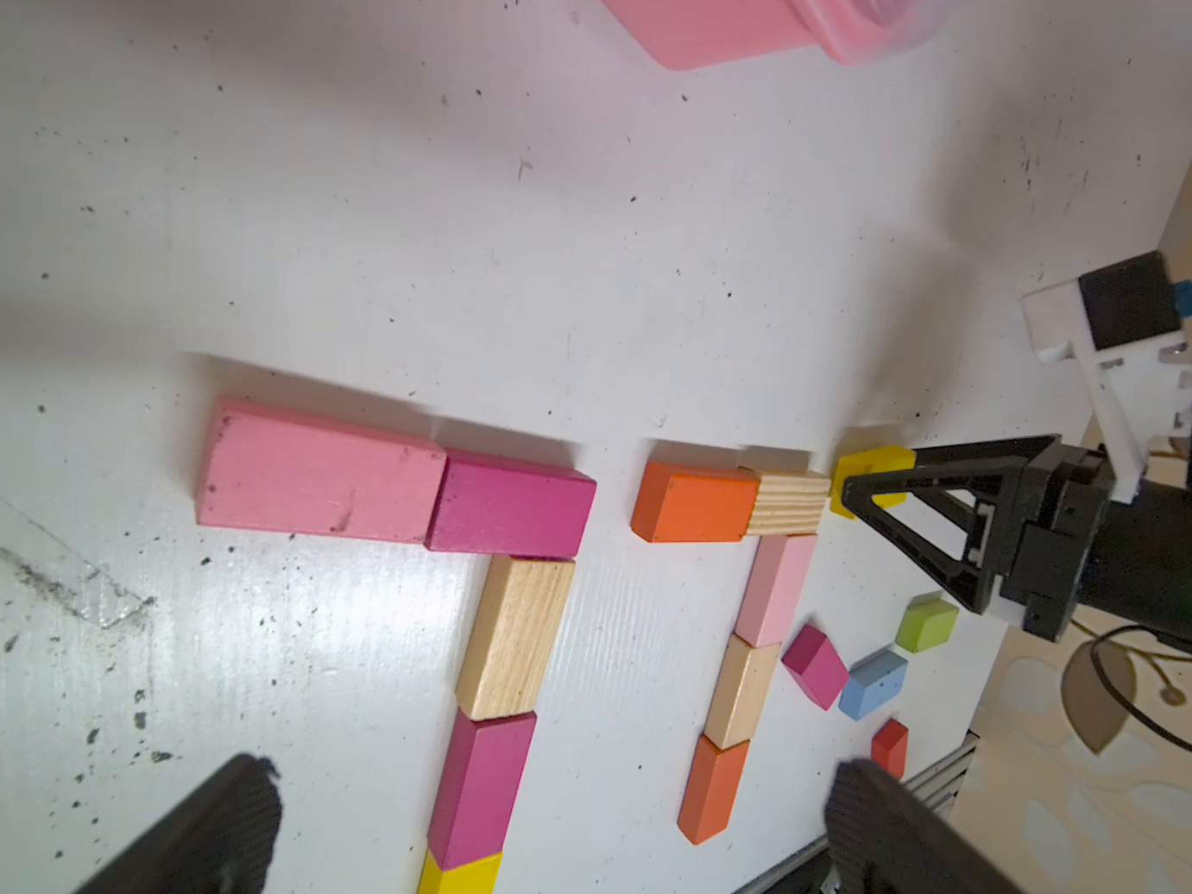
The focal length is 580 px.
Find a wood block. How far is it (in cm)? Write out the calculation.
Location: (527, 588)
Edge pixels: (490, 718), (534, 560)
Span in pixels = √((534 − 490)² + (718 − 560)²) = 164 px
Real span ≈ 5.9 cm
Distance from the camera = focal length × real span / span in pixels = 580 × 5.9 / 164 = 20.9 cm
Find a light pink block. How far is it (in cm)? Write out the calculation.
Location: (780, 570)
Edge pixels: (758, 647), (789, 535)
Span in pixels = √((789 − 758)² + (647 − 535)²) = 116 px
Real span ≈ 5.8 cm
Distance from the camera = focal length × real span / span in pixels = 580 × 5.8 / 116 = 29.0 cm
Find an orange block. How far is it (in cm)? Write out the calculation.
Location: (694, 506)
Edge pixels: (692, 542), (697, 468)
Span in pixels = √((697 − 692)² + (542 − 468)²) = 74 px
Real span ≈ 3.1 cm
Distance from the camera = focal length × real span / span in pixels = 580 × 3.1 / 74 = 24.3 cm
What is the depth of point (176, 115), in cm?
12.8
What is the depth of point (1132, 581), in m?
0.257
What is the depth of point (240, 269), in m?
0.143
